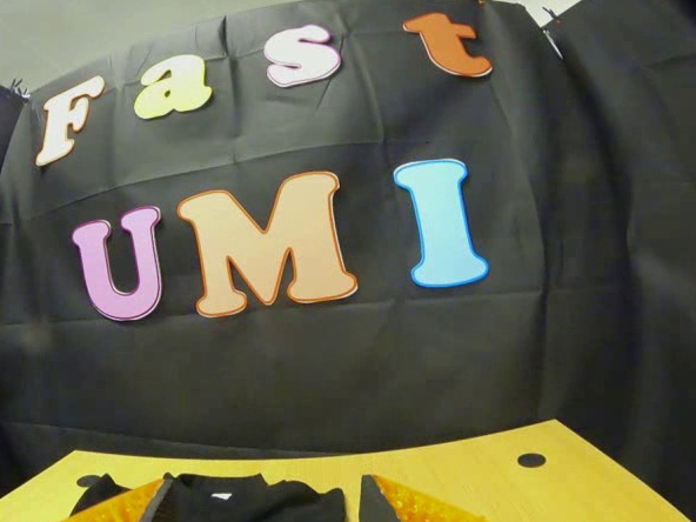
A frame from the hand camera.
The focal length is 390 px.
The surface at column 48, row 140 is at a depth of 86cm.
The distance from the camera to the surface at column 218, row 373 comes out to 77cm.
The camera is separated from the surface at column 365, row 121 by 82cm.
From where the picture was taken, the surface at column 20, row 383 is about 74cm away.
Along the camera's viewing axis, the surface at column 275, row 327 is 78cm out.
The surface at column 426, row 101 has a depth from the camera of 81cm.
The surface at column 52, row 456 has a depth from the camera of 73cm.
